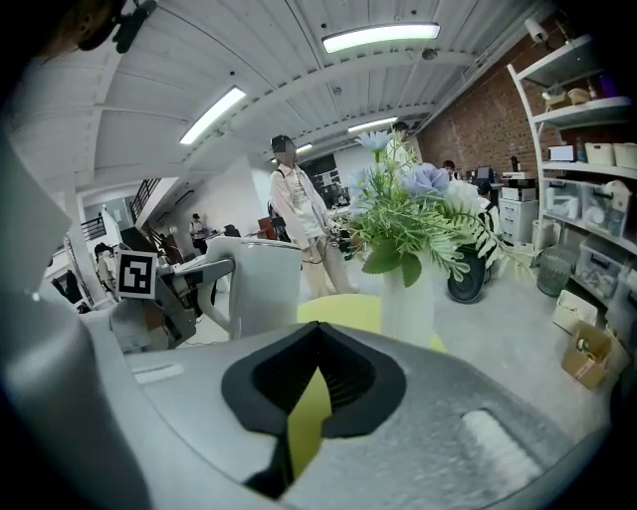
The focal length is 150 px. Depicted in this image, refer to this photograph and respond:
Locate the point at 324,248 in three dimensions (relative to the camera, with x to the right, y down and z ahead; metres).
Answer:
(0.052, -0.023, 1.296)

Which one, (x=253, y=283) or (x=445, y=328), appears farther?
(x=445, y=328)

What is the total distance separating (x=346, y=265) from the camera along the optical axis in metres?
2.177

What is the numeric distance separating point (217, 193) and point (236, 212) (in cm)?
87.1

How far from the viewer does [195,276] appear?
0.205 m

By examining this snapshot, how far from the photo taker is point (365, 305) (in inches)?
16.26

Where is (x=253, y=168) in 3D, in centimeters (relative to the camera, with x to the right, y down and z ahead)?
(-170.1, -213.7, 345.2)

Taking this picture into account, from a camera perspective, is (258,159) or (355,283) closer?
(355,283)

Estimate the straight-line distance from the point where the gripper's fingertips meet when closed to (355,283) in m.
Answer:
1.660

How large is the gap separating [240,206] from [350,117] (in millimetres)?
3618

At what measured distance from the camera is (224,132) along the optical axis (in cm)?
172.8

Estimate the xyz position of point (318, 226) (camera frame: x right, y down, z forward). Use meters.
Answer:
(-0.007, -0.201, 1.218)

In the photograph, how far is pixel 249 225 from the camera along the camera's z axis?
3.865 meters

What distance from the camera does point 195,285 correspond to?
0.679 feet

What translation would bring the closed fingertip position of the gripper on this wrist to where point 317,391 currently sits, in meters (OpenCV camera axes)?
(0.004, 0.203, 0.109)

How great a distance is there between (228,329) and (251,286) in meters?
0.115

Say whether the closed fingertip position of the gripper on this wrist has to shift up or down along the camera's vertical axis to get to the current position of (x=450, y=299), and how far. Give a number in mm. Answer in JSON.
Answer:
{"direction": "down", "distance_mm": 353}

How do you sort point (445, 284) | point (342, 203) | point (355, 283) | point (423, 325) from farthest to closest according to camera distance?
point (342, 203), point (355, 283), point (445, 284), point (423, 325)

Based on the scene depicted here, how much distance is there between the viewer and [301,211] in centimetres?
115.2

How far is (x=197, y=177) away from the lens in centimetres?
328.8

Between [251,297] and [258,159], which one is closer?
[251,297]

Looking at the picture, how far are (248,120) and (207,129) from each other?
75.4 centimetres

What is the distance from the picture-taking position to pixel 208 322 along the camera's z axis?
159.9 centimetres

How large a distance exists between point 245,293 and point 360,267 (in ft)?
6.206

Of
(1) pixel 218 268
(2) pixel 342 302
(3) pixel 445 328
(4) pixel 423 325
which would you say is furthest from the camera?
(3) pixel 445 328

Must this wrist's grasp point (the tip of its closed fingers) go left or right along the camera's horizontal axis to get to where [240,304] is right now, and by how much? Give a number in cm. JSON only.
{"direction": "left", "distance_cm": 13.6}

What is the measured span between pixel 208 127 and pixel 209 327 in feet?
10.078
